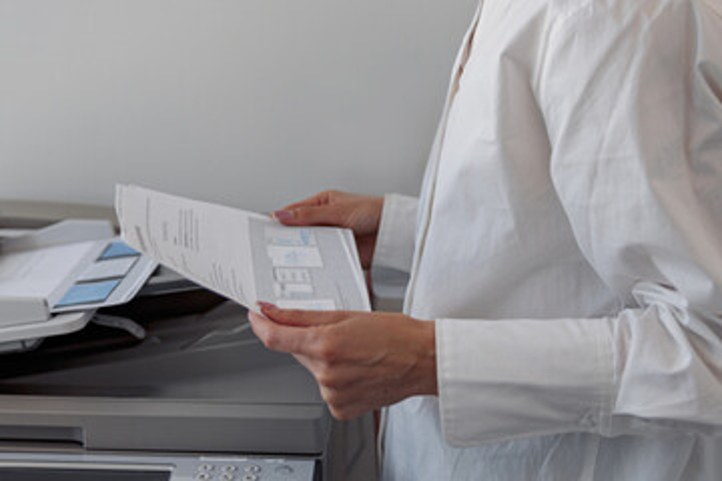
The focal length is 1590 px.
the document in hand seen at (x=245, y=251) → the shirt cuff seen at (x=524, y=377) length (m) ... 0.36
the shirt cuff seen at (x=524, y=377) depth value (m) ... 1.29
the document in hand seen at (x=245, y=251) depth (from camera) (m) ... 1.55
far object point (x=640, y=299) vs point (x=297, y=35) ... point (x=297, y=35)
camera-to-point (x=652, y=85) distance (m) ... 1.21
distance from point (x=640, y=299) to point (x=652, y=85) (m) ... 0.20
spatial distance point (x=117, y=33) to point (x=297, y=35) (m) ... 0.22
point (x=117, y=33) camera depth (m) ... 1.91
